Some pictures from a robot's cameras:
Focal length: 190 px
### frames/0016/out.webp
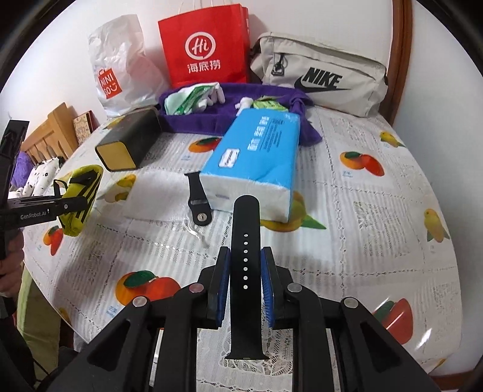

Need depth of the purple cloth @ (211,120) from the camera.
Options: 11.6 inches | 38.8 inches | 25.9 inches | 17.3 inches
11.6 inches
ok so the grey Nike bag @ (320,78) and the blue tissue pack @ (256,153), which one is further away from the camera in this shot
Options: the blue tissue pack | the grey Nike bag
the grey Nike bag
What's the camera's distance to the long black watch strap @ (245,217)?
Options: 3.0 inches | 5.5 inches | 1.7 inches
5.5 inches
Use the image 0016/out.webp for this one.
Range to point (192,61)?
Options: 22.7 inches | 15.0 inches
15.0 inches
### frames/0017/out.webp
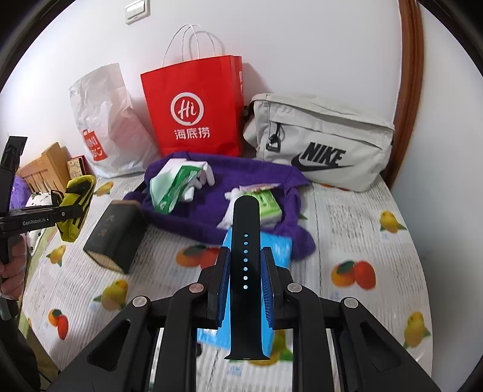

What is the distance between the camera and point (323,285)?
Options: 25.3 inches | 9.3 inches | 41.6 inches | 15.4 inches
9.3 inches
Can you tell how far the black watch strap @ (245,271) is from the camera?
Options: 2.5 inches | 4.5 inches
4.5 inches
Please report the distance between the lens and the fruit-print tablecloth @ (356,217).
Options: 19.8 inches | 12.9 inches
12.9 inches
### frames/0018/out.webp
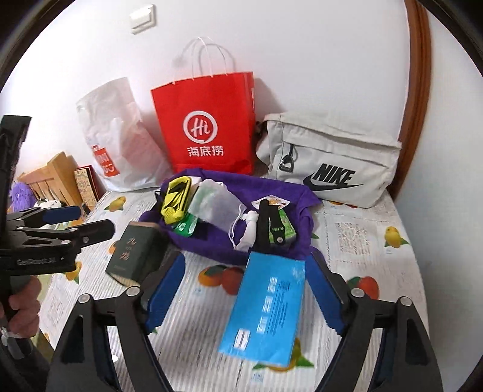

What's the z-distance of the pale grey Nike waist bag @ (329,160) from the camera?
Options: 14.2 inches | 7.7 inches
14.2 inches
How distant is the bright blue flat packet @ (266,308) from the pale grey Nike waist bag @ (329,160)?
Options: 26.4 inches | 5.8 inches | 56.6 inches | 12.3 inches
12.3 inches
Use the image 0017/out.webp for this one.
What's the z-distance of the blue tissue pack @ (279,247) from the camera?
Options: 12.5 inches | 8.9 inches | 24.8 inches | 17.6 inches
8.9 inches
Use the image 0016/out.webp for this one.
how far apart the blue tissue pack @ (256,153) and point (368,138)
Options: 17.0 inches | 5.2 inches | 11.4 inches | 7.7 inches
11.4 inches
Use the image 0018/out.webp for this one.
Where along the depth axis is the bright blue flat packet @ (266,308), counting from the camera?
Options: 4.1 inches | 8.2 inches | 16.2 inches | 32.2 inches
8.2 inches
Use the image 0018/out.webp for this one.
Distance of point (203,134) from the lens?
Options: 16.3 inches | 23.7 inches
16.3 inches
